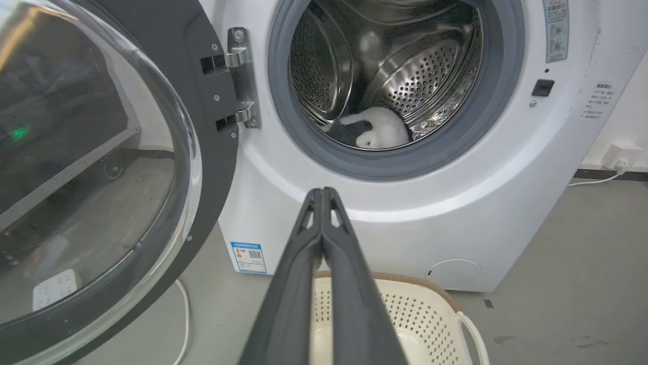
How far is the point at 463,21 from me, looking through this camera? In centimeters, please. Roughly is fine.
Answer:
approx. 61 centimeters
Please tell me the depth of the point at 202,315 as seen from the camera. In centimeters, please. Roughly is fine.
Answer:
approx. 56 centimeters
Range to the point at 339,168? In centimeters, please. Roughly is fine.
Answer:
approx. 44 centimeters
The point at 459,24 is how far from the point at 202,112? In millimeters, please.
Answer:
approx. 657 millimeters
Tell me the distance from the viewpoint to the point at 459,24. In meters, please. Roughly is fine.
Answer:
approx. 0.61 meters
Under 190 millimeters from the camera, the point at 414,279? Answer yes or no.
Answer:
no
